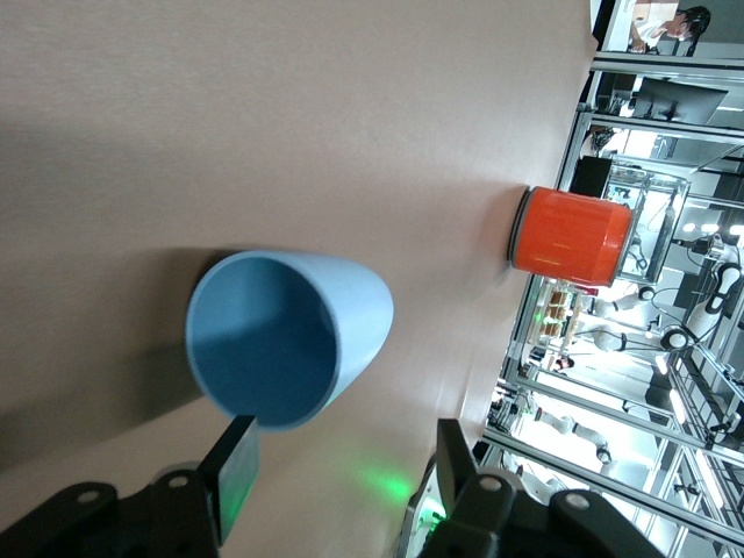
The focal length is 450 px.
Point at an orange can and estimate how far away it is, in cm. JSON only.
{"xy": [570, 237], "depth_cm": 86.8}
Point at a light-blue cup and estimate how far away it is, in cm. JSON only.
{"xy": [285, 326], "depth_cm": 26.2}
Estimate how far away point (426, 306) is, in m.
0.526
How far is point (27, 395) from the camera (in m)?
0.149
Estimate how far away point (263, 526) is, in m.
0.321
